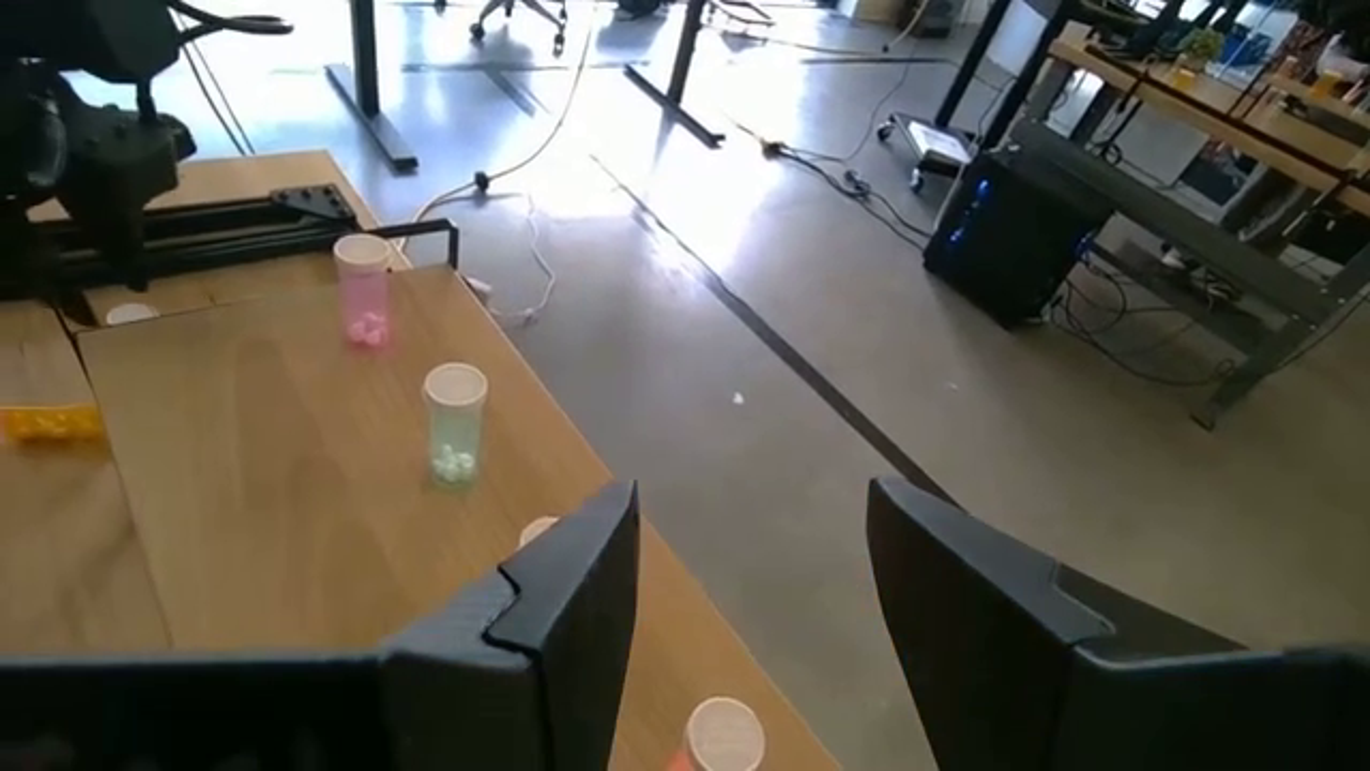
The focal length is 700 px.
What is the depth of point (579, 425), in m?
1.722
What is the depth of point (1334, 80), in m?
2.051
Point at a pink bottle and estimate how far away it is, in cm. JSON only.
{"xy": [364, 253], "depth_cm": 35.7}
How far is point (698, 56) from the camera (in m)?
3.749
